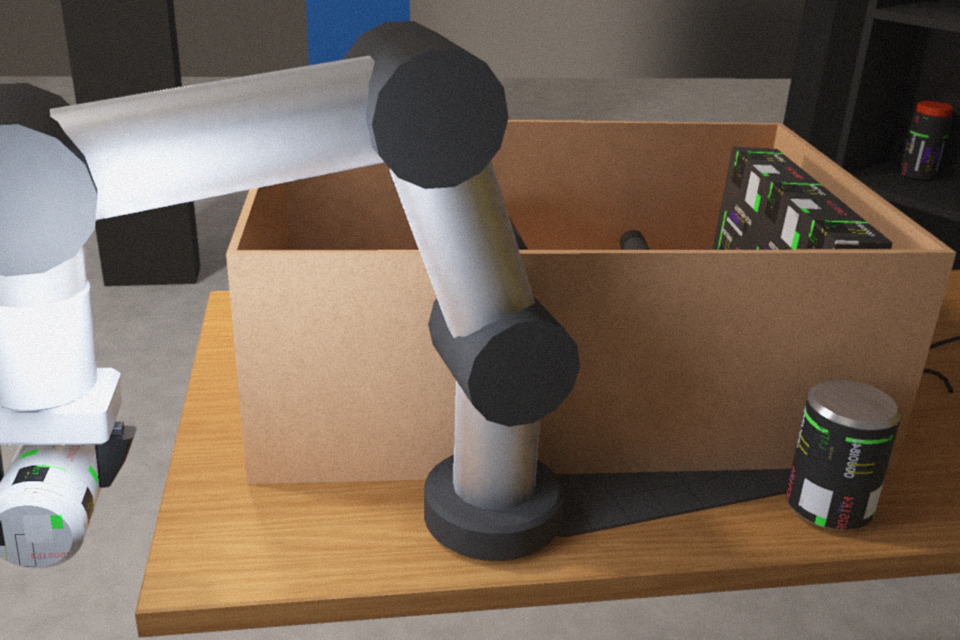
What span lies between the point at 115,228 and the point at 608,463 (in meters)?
2.218

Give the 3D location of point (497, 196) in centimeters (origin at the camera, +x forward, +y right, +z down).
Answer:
(66.1, 1.2, -8.5)

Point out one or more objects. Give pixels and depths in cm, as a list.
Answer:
- can (842,454): 78.3 cm

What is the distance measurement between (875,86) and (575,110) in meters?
3.040

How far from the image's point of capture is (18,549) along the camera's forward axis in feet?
2.034

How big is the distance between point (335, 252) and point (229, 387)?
0.300 meters

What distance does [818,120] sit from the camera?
2311 mm

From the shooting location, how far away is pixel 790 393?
33.87 inches

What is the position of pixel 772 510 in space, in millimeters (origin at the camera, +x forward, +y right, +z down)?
(845, 256, 167)

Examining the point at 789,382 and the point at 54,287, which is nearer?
the point at 54,287

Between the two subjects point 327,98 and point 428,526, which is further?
point 428,526

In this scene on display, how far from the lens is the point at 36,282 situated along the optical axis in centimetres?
56.8

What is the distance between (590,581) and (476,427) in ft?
0.505

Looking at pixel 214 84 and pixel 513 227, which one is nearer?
pixel 214 84

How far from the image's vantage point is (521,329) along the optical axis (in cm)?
68.4

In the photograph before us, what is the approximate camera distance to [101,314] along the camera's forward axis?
265.2cm

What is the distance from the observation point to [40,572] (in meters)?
1.742

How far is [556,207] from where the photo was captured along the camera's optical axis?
1181 mm
